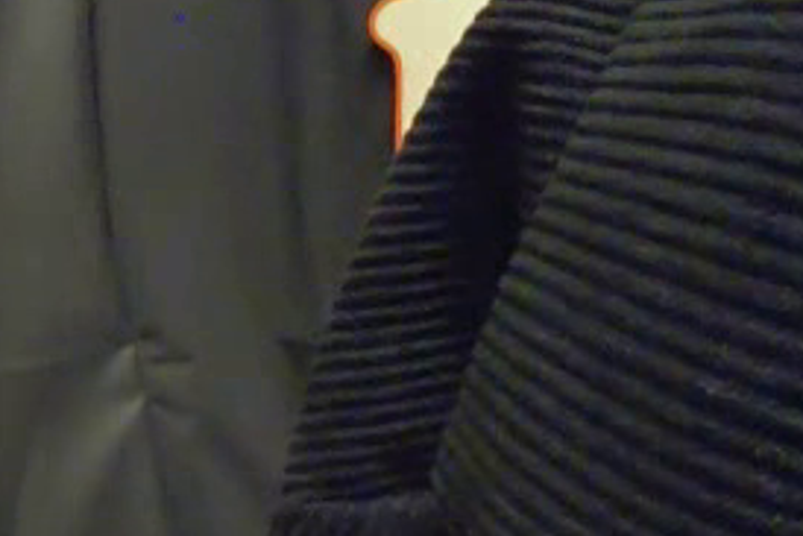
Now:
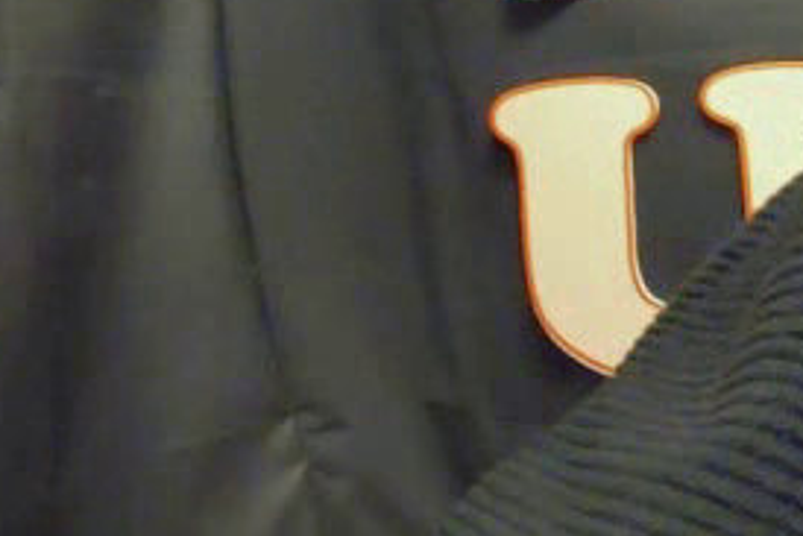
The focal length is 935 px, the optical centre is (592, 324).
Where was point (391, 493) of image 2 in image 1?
[237, 433]
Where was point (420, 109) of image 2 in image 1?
[297, 16]
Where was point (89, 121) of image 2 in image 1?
out of view
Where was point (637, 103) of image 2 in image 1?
hidden
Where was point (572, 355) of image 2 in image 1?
hidden
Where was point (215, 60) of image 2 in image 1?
out of view
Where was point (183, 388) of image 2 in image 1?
[14, 301]
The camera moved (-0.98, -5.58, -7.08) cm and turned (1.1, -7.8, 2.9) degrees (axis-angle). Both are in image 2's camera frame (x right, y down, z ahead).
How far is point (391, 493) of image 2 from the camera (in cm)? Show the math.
Match in image 1: (237, 433)
Lens distortion: too large to triangulate
Depth: about 96.8 cm
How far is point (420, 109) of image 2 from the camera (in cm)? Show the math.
Match in image 1: (297, 16)
Lens distortion: too large to triangulate
Depth: about 91.5 cm
